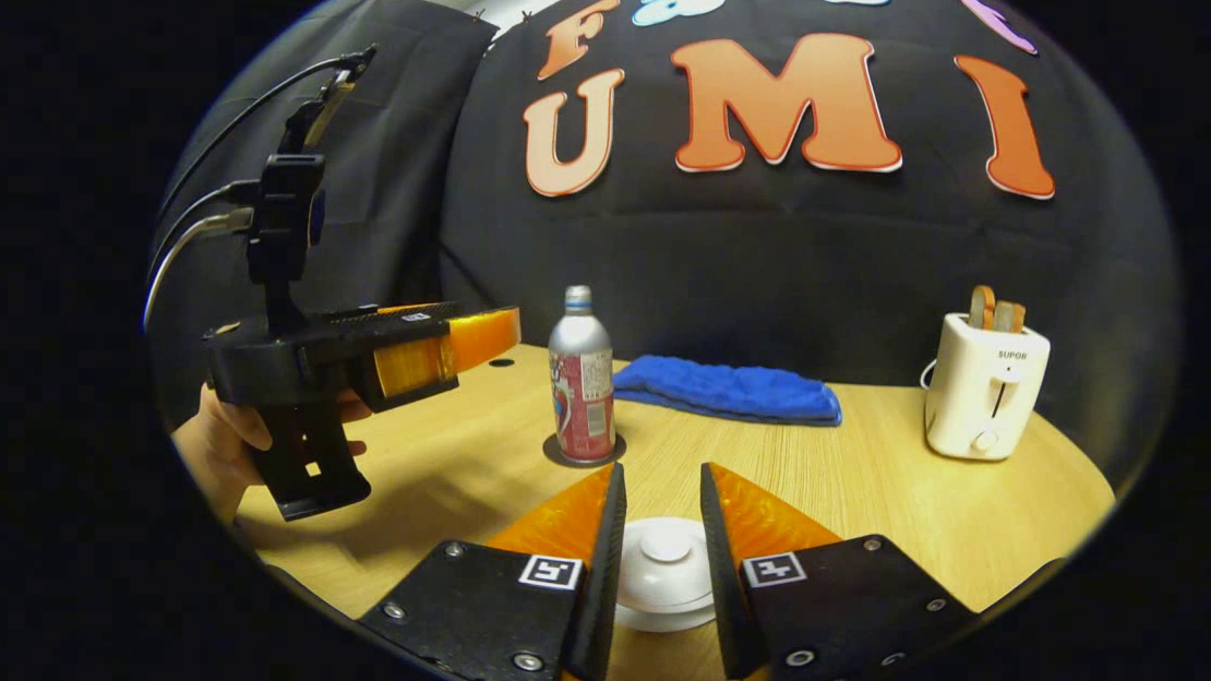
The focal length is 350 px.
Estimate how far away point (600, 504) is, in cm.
10.7
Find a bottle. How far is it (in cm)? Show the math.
Pixel: (582, 378)
Opposite edges: (551, 377), (612, 374)
Size in pixels = sqrt((612 - 551)^2 + (377 - 374)^2) = 61 px
Real size: about 5.8 cm
Depth = focal length * real size / size in pixels = 350 * 5.8 / 61 = 33.3 cm
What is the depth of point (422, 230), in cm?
80.1
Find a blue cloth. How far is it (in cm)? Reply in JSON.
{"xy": [730, 389], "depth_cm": 49.3}
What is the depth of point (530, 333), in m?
0.813
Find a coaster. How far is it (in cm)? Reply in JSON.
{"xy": [553, 451], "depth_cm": 35.0}
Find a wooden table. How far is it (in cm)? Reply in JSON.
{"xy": [883, 482], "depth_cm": 25.5}
